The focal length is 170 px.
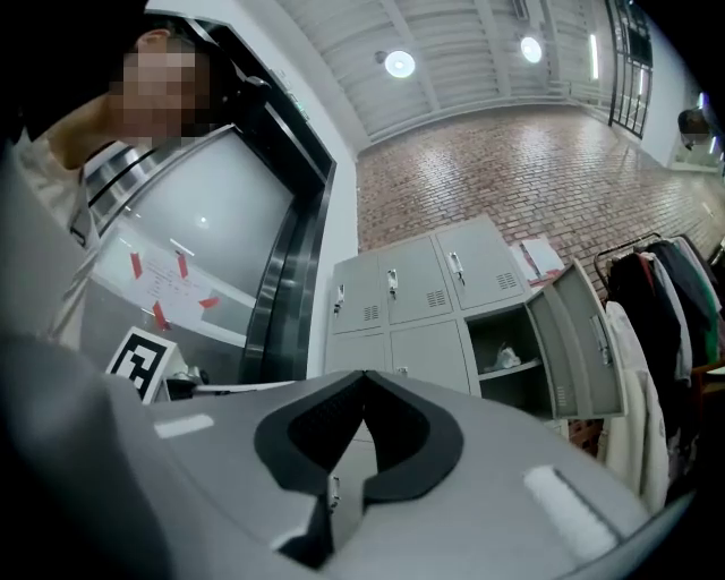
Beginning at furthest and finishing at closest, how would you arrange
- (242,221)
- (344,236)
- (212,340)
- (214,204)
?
(344,236), (242,221), (214,204), (212,340)

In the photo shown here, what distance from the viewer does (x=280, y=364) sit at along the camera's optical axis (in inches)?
25.23

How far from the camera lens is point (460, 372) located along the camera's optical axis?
0.498 meters

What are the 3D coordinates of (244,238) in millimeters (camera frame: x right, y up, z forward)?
(-634, 261, 777)

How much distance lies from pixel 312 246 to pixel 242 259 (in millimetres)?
372

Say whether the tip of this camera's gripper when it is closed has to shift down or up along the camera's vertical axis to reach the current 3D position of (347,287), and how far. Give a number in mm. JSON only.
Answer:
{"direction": "up", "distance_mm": 56}

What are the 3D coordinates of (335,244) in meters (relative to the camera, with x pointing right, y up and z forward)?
(-0.218, 0.334, 1.276)

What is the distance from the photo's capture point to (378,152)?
2638 mm

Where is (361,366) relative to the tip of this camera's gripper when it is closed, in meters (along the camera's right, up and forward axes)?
(-0.003, -0.273, 0.564)

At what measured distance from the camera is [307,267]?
0.844 meters

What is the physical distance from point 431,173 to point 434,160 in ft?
1.113

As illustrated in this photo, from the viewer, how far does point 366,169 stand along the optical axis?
2484 mm

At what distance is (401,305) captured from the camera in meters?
0.718

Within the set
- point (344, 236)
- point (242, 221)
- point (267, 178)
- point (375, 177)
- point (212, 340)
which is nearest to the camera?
point (212, 340)

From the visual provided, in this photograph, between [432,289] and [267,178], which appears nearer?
[432,289]

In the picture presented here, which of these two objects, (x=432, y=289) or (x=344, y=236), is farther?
(x=344, y=236)

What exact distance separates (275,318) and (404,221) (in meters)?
1.358

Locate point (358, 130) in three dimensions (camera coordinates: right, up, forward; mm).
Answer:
(-120, 3241, 2798)

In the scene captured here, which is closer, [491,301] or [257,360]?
[491,301]

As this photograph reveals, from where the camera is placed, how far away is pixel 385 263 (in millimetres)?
862

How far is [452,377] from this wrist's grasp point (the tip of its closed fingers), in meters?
0.559

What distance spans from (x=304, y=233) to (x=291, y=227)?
0.174 metres

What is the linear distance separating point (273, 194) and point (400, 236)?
42.25 inches

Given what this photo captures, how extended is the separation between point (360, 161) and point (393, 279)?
10.080 ft

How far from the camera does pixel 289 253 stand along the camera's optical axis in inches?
39.86

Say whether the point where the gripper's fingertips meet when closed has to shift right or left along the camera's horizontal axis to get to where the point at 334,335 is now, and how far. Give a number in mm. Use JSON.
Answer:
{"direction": "left", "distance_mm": 136}

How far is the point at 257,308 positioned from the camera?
0.754 metres
